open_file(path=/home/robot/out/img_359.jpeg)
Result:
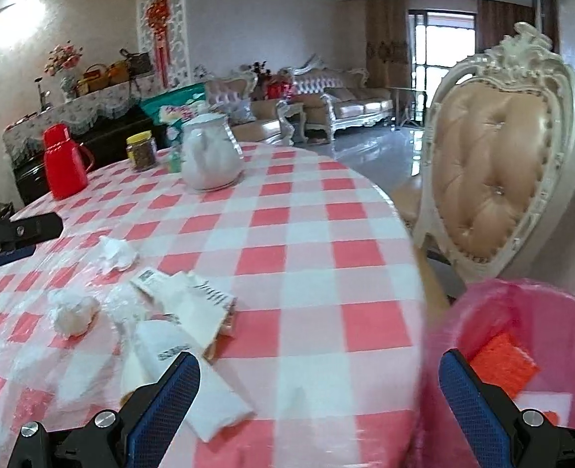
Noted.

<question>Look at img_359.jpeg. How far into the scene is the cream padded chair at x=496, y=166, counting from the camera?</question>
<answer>43.4 cm.</answer>
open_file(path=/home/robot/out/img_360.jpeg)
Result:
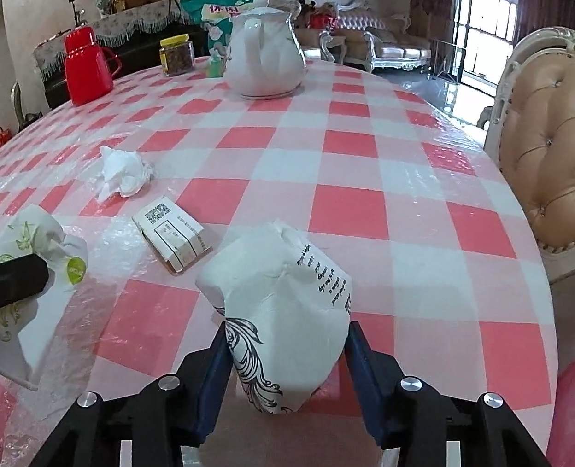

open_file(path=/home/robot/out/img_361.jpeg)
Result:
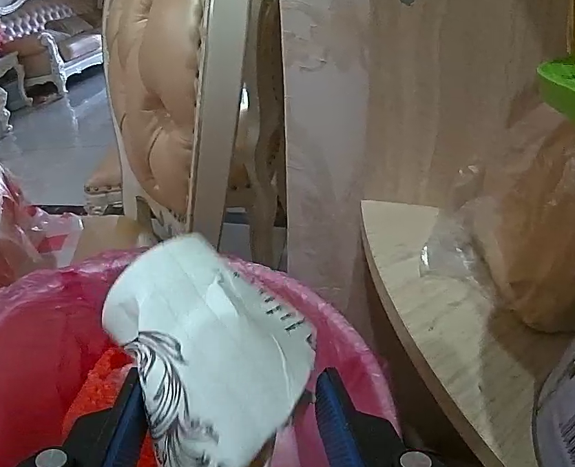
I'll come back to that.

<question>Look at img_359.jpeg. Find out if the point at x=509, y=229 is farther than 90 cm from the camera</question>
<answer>No.</answer>
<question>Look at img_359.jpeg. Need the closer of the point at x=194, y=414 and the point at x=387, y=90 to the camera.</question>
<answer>The point at x=194, y=414.</answer>
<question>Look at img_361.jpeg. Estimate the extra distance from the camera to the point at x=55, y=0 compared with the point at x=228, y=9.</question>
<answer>359.4 cm.</answer>
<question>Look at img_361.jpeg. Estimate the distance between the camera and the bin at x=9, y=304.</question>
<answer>20.9 cm.</answer>
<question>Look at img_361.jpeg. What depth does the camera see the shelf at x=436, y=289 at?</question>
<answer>21.0 cm.</answer>
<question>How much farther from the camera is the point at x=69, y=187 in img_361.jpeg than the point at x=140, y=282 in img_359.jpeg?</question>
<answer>177.4 cm.</answer>
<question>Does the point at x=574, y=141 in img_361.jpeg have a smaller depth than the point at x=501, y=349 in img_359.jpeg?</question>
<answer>Yes.</answer>
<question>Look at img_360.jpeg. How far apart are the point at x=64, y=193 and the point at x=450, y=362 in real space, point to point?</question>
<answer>39.3 cm.</answer>
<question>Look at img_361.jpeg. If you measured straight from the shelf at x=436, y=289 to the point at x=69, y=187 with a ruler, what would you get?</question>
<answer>228.2 cm.</answer>
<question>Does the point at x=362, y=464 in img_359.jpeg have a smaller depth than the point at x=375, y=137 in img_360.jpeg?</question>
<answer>Yes.</answer>
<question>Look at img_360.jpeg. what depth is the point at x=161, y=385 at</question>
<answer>6.9 cm.</answer>
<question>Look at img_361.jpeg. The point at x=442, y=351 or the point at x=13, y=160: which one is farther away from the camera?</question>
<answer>The point at x=13, y=160.</answer>
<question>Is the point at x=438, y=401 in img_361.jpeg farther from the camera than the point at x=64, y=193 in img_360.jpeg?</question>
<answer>No.</answer>
